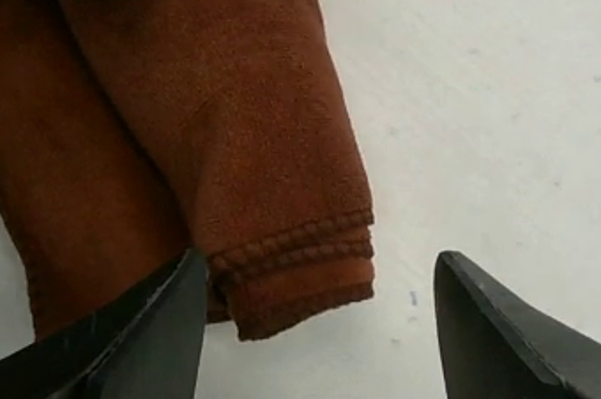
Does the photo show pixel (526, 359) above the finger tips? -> No.
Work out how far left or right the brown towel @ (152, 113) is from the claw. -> Left 4.4 cm.
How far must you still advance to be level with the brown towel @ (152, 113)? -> Around 5.1 cm.
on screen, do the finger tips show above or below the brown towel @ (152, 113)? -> Below.
